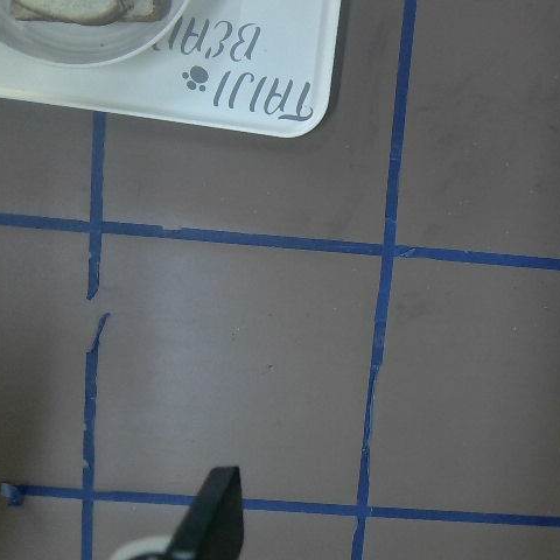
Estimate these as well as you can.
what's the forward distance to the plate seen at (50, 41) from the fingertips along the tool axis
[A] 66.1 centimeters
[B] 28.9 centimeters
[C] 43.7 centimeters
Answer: B
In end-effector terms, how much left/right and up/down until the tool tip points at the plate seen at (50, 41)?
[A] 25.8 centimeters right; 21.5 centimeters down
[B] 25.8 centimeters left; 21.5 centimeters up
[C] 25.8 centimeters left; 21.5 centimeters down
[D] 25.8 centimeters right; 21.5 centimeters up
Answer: B
